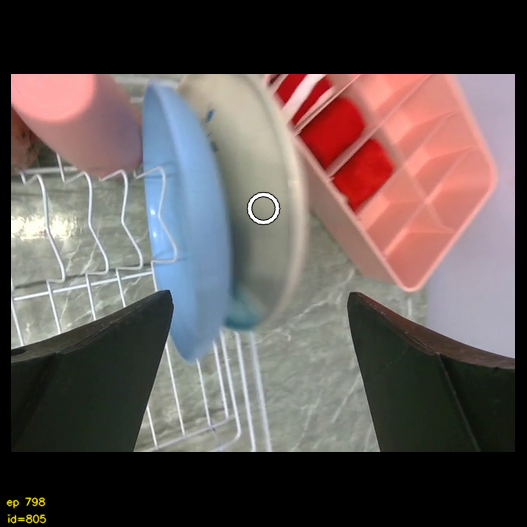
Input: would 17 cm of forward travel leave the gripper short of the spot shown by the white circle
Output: no
